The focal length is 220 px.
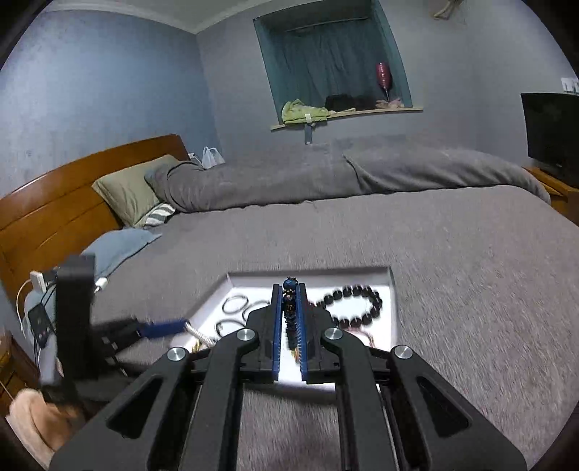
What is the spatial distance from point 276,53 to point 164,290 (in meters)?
2.77

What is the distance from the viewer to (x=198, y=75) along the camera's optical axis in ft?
6.37

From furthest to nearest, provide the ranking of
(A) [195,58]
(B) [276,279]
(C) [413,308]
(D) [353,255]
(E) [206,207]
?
(A) [195,58] → (E) [206,207] → (D) [353,255] → (B) [276,279] → (C) [413,308]

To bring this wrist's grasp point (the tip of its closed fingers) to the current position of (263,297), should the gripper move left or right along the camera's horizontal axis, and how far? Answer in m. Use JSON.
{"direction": "left", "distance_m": 0.041}

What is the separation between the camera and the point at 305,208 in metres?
0.72

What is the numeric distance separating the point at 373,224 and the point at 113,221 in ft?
4.38

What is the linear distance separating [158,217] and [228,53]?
2183 millimetres

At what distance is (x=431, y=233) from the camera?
0.39 m

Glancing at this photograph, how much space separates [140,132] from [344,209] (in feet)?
5.56

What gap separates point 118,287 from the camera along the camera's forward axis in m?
0.51

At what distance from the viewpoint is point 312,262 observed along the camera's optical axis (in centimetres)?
42.4

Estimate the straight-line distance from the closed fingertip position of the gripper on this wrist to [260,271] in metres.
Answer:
0.26

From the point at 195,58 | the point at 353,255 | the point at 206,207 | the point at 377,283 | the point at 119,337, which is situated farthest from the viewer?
the point at 195,58

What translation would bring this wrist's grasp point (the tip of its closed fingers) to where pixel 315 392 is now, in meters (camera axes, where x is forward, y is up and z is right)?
(0.035, -0.103, 0.025)

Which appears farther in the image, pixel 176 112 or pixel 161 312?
pixel 176 112

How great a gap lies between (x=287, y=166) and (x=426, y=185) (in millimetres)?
604

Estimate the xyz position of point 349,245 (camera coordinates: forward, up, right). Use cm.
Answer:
(44.6, -1.6, 12.8)

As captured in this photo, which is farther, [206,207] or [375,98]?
[375,98]

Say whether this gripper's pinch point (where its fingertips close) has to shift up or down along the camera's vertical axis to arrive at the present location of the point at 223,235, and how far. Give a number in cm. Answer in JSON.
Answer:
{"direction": "up", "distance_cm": 4.2}

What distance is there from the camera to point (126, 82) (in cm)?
111.6

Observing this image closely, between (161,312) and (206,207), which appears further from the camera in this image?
(206,207)

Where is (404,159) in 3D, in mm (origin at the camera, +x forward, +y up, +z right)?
(658, 269, 404)

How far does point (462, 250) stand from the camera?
0.31 meters

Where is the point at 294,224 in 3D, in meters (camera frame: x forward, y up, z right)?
(0.621, 0.035, 0.020)

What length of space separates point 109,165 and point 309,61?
2.55m

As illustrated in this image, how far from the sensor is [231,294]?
1.290 ft

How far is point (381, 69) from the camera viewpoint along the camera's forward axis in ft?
6.17
